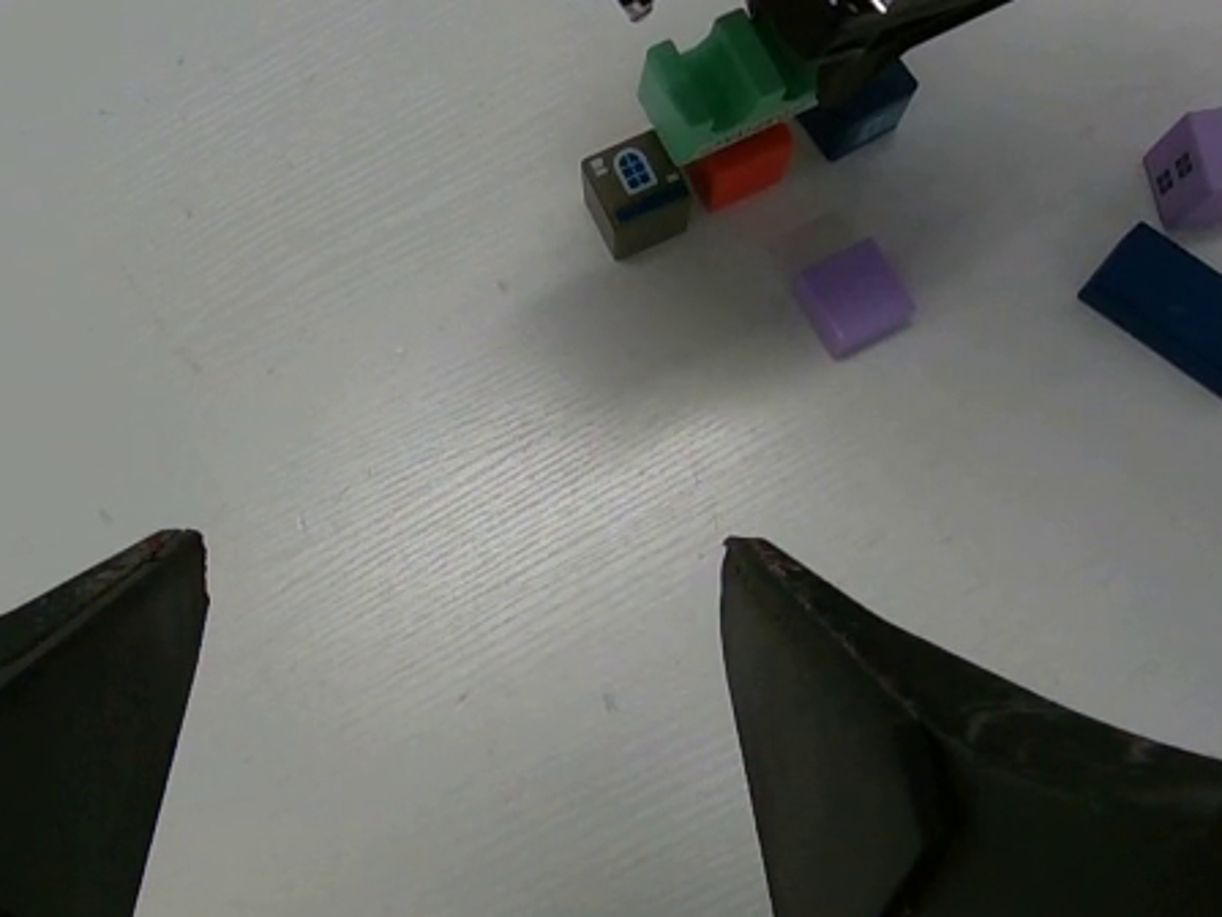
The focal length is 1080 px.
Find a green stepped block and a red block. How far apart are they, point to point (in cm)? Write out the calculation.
Green stepped block: pixel (713, 94), depth ≈ 33.6 cm
Red block: pixel (748, 167), depth ≈ 36.7 cm
Gap across the image ≈ 2.4 cm
Depth gap = 36.7 - 33.6 = 3.1 cm
Straight-line distance = sqrt(gap across the image^2 + depth gap^2) = sqrt(2.4^2 + 3.1^2) = 3.9 cm
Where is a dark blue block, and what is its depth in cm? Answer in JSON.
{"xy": [852, 126], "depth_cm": 36.8}
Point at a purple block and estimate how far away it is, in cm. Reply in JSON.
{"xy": [1220, 162], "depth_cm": 34.5}
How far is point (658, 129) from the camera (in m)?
0.355
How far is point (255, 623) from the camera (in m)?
0.373
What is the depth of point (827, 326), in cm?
36.4
